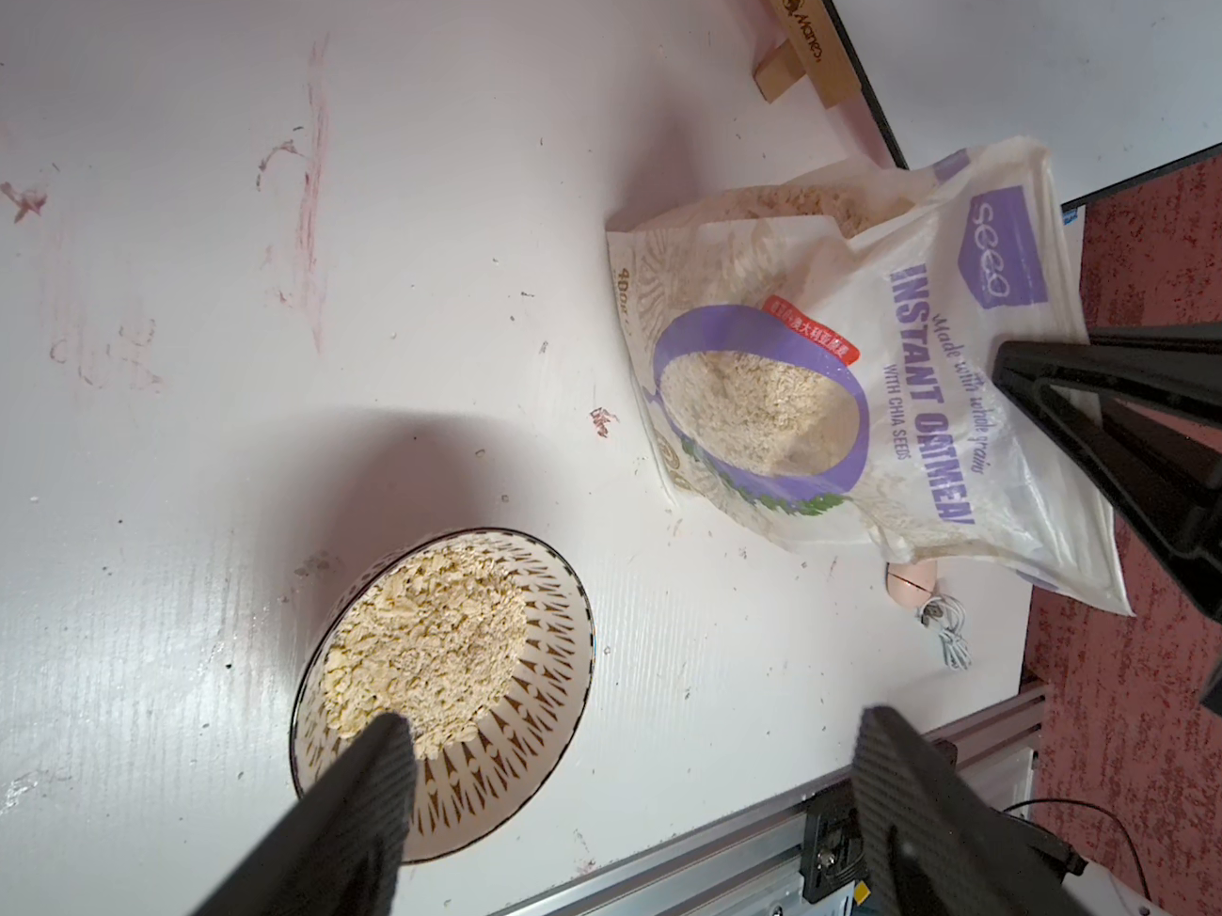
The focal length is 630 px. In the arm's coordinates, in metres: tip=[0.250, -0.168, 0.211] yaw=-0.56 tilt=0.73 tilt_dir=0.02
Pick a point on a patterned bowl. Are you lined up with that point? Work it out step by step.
Patterned bowl: at (482, 778)
Where the gripper would land if it went straight down: (337, 475)
Gap right in the image ≈ 0.042 m
Gap up in the image ≈ -0.116 m
Image right, in the arm's axes = (cos(yaw), sin(yaw)) = (cos(-0.56), sin(-0.56)) = (0.847, -0.531)
Image up, in the arm's axes = (-sin(yaw), cos(yaw)) = (0.531, 0.847)
Move = gap right × image right + gap up × image up = 0.042 × (0.847, -0.531) + (-0.116) × (0.531, 0.847) = (-0.026, -0.121) m
Goal = tip + move = (0.250, -0.168) + (-0.026, -0.121) = (0.224, -0.289) m
Distance to move = √((-0.026)² + (-0.121)²) = 0.124 m
Lined up (within 0.02 m)? 0.124 ≥ 0.02, so no
